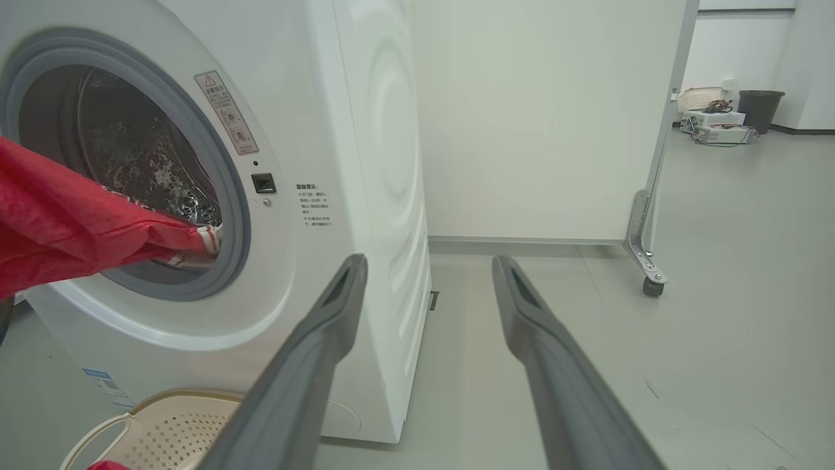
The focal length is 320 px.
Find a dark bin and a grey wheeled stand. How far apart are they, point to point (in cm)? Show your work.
Dark bin: pixel (758, 102), depth ≈ 258.0 cm
Grey wheeled stand: pixel (656, 279), depth ≈ 79.6 cm
Gap across the image ≈ 277.5 cm
Depth gap = 258.0 − 79.6 = 178.4 cm
Straight-line distance = √(gap across the image² + depth gap²) = √(277.5² + 178.4²) = 329.9 cm
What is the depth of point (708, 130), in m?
2.398
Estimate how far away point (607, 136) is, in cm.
79.9
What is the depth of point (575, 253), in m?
1.056
